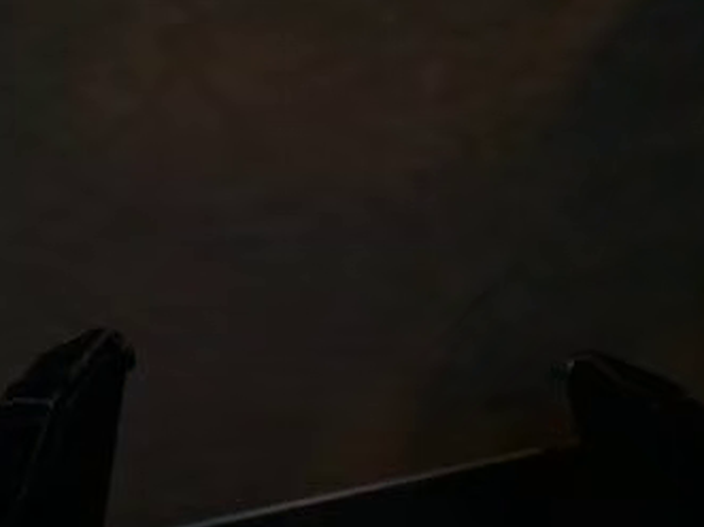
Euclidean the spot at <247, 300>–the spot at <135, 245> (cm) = 5.8
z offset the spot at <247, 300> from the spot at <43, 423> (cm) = 24.7
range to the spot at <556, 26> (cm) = 24.1
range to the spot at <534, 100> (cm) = 26.5
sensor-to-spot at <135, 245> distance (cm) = 28.6
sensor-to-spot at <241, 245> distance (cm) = 29.8
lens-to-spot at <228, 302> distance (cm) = 32.8
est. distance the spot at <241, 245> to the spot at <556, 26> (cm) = 12.5
